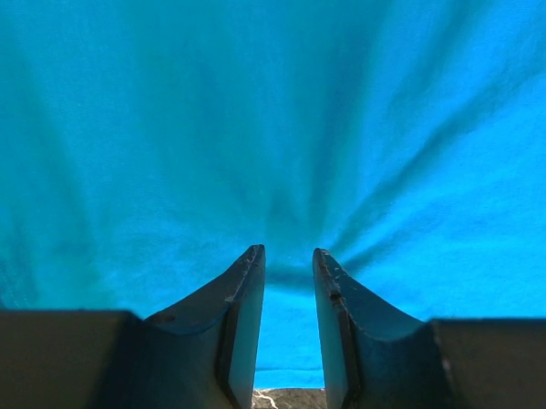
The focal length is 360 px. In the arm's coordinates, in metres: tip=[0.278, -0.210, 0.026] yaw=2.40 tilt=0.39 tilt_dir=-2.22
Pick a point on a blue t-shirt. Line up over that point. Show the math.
Blue t-shirt: pixel (292, 127)
Going straight down, the gripper lands at: (289, 245)
Error right in the picture ~ 0.001 m
Error up in the picture ~ 0.054 m
Picture right, in the arm's axes = (cos(yaw), sin(yaw)) = (cos(2.40), sin(2.40)) = (-0.737, 0.675)
Picture up, in the arm's axes = (-sin(yaw), cos(yaw)) = (-0.675, -0.737)
Move = error right * picture right + error up * picture up = 0.001 * (-0.737, 0.675) + 0.054 * (-0.675, -0.737) = (-0.037, -0.039) m
New position = tip + move = (0.278, -0.210) + (-0.037, -0.039) = (0.241, -0.249) m
Length of the move = sqrt((-0.037)**2 + (-0.039)**2) = 0.054 m
Lined up before the move (within 0.02 m)? 0.054 >= 0.02, so no
